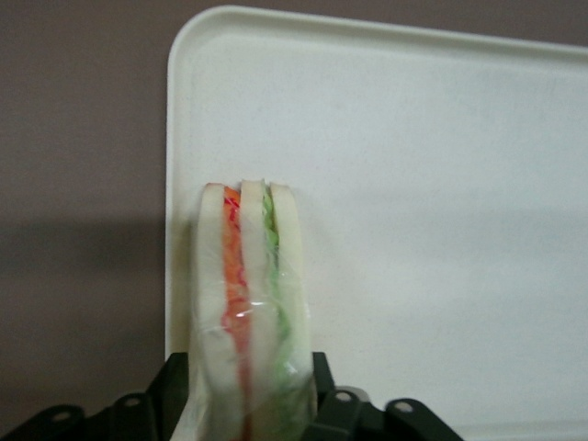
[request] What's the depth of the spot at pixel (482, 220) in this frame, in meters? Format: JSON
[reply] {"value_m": 0.232}
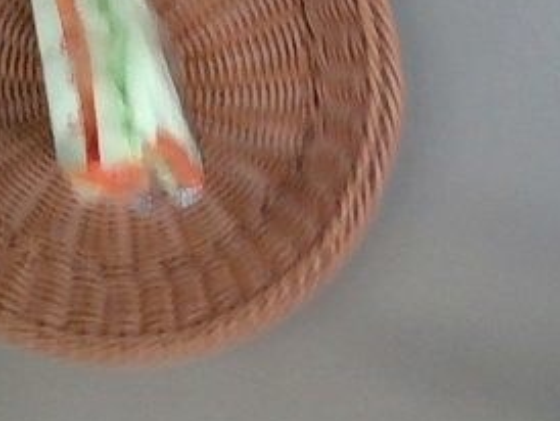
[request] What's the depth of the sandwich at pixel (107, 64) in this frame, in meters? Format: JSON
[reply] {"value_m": 0.333}
